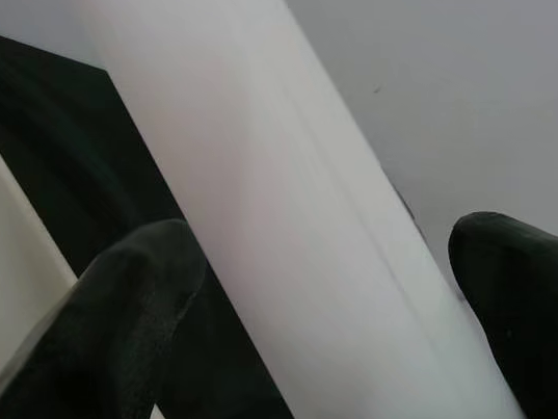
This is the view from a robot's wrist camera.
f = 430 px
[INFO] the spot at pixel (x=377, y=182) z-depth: 7.6 cm
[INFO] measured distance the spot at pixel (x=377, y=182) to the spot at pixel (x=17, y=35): 39.9 cm
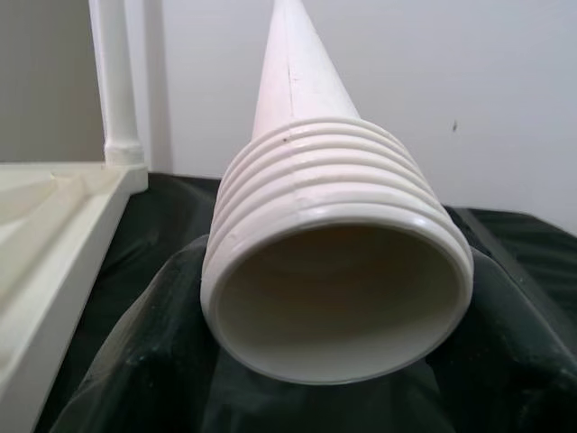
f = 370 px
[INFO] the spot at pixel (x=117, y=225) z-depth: 39.0 cm
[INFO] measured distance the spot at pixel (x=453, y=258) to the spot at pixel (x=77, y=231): 39.5 cm
